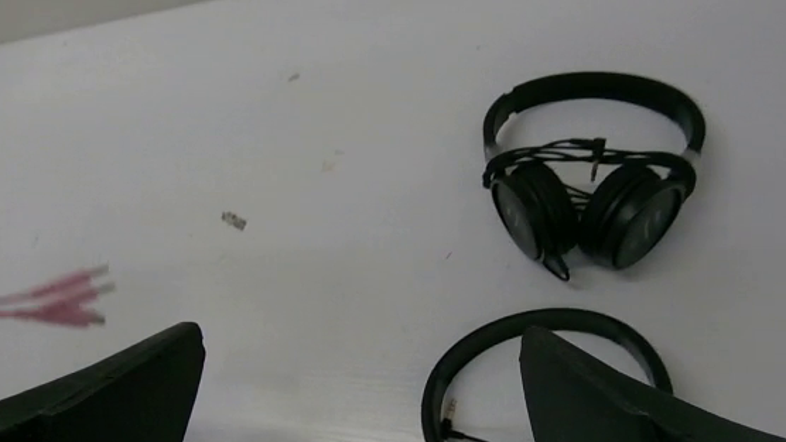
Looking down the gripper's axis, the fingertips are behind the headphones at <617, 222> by 160 millimeters.
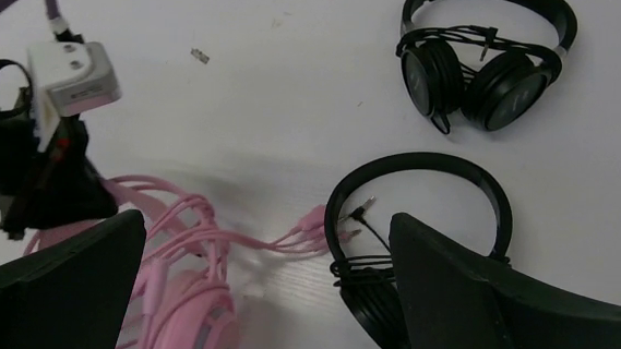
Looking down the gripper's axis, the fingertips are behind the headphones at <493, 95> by 186 millimeters.
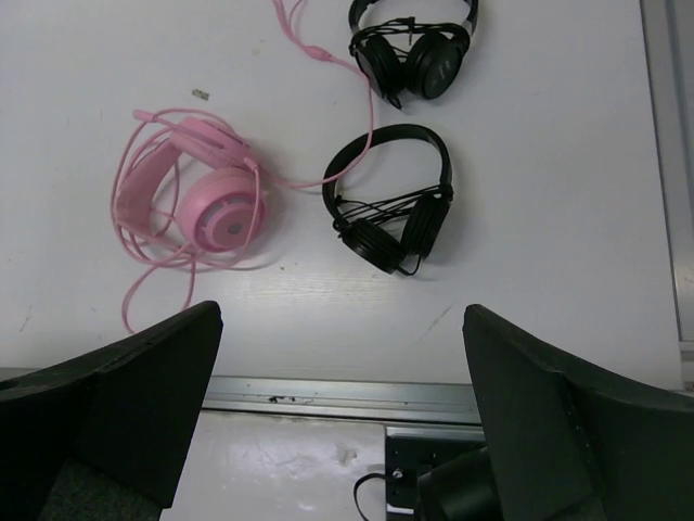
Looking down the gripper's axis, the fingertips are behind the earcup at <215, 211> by 252 millimeters.
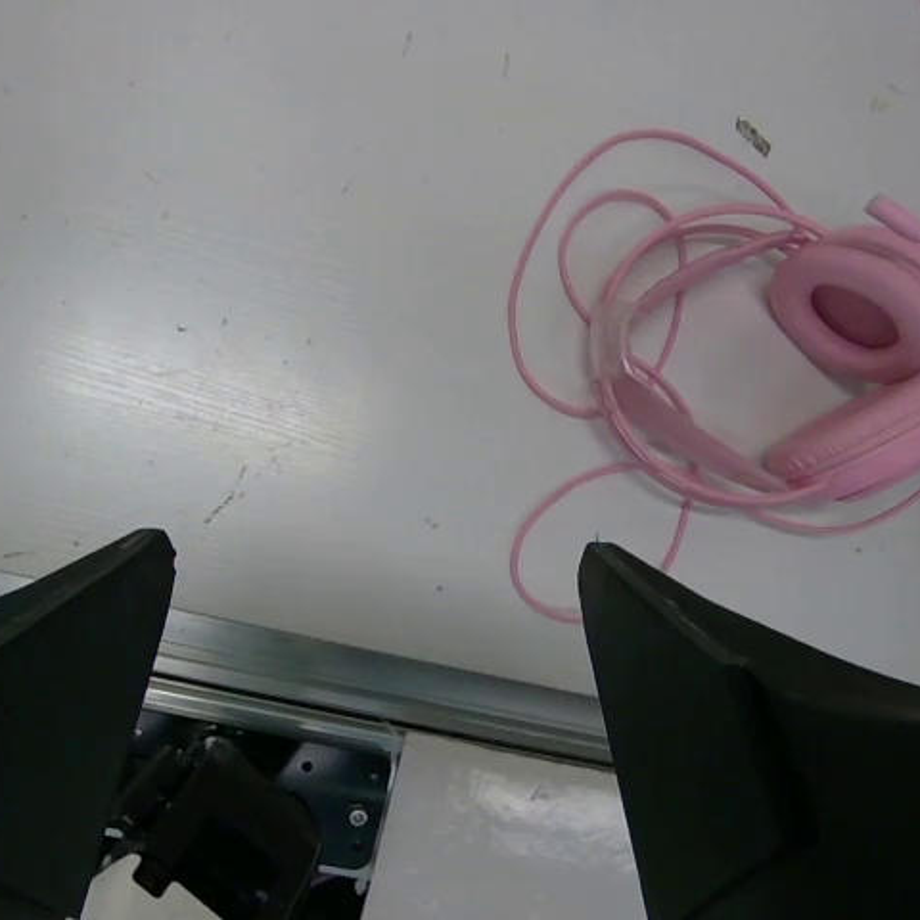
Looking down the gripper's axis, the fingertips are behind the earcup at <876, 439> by 188 millimeters.
